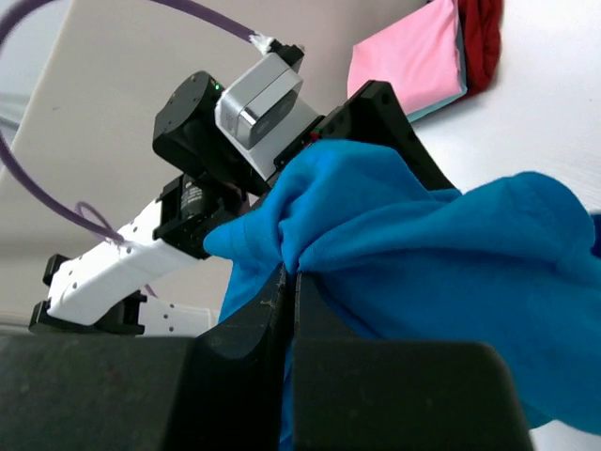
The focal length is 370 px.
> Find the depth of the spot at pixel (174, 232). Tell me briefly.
I'd estimate 32.9 centimeters.
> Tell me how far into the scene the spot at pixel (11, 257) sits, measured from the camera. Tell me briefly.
Somewhere near 57.3 centimeters.
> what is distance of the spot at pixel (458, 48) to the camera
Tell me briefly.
I'd estimate 59.4 centimeters.
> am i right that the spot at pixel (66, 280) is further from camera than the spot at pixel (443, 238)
yes
